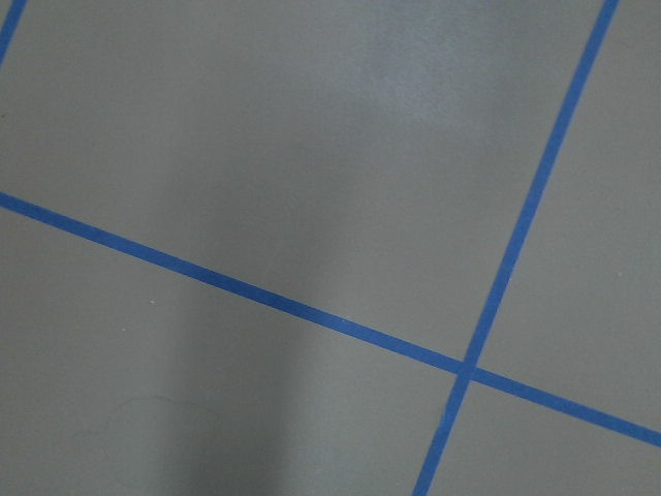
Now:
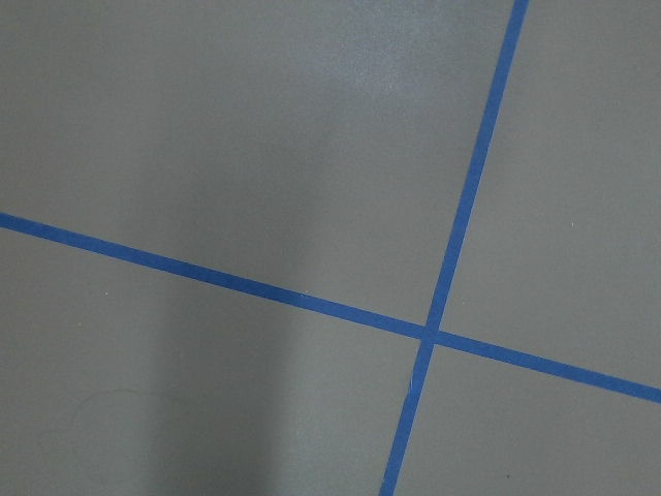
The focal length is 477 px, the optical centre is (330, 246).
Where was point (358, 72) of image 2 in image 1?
[419, 103]
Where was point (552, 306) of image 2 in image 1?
[591, 353]
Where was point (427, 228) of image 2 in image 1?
[473, 265]
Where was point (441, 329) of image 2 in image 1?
[479, 366]
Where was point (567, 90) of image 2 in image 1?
[627, 138]
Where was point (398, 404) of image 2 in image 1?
[428, 436]
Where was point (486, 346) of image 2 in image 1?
[522, 387]
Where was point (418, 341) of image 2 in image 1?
[454, 376]
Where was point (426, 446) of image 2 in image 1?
[452, 480]
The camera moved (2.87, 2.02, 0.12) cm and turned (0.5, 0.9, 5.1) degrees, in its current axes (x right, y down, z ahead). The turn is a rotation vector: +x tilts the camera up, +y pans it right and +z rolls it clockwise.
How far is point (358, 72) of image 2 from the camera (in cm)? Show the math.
In image 1: (419, 103)
Lens distortion: small
Corrected for the turn = (419, 103) rotated by (-0.5, -0.9, -5.1) degrees = (398, 101)
Parallax in x = 398 - 358 = 40 px
Pixels from centre = 398 - 330 = 68 px
Depth = (focal length * move right - pixels from centre * move ahead) / parallax = (477 * 2.87 - 68 * 0.12) / 40 = (1368.99 - 8.16) / 40 = 1360.83 / 40 = 34.0 cm
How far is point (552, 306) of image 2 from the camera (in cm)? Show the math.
In image 1: (591, 353)
Lens distortion: small
Corrected for the turn = (591, 353) rotated by (-0.5, -0.9, -5.1) degrees = (590, 333)
Parallax in x = 590 - 552 = 38 px
Pixels from centre = 590 - 330 = 260 px
Depth = (focal length * move right - pixels from centre * move ahead) / parallax = (477 * 2.87 - 260 * 0.12) / 38 = (1368.99 - 31.2) / 38 = 1337.79 / 38 = 35.2 cm
